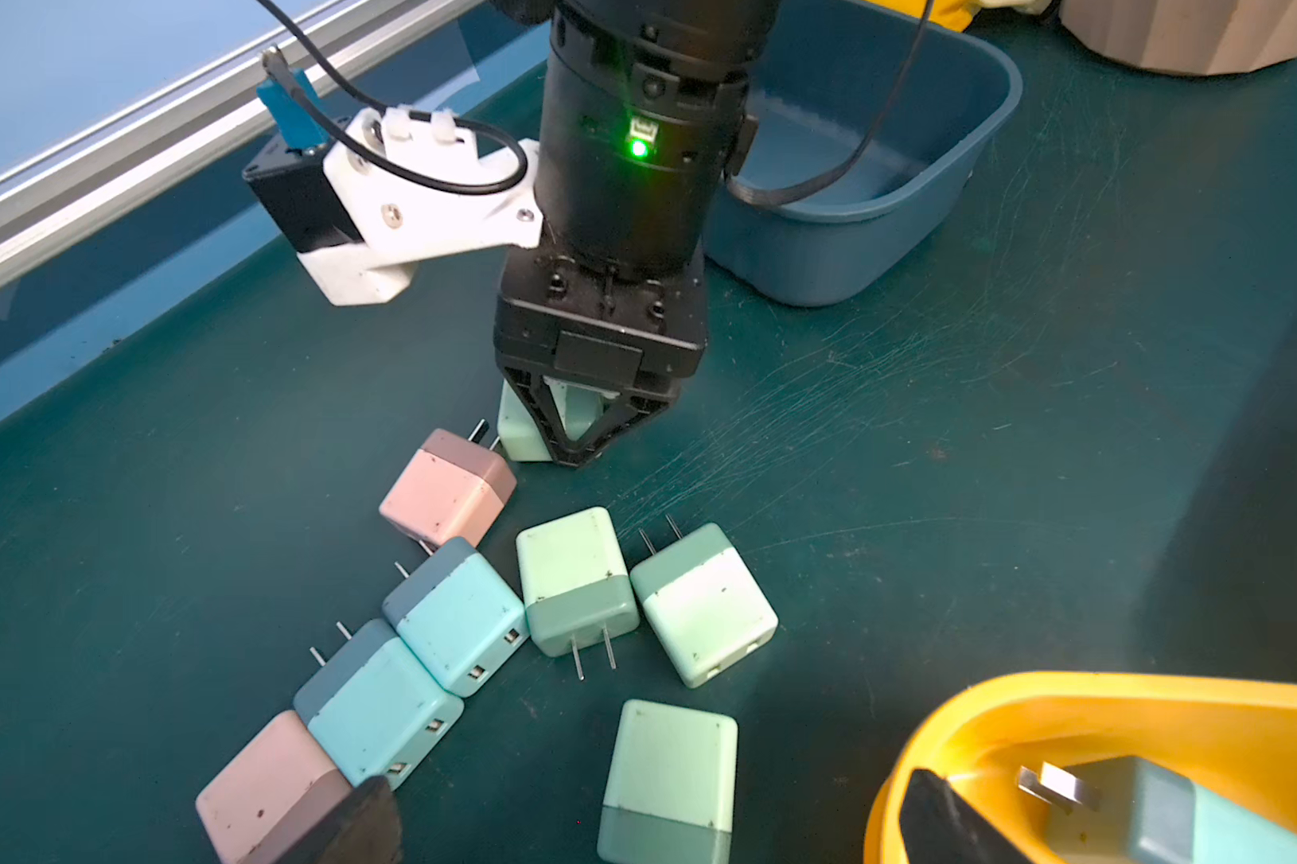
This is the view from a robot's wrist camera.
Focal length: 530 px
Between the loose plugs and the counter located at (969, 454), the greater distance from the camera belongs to the counter.
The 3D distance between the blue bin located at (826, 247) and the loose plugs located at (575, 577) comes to 0.176 meters.
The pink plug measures 0.043 meters across.
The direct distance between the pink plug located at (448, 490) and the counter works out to 0.224 meters.
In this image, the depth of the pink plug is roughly 0.221 meters.
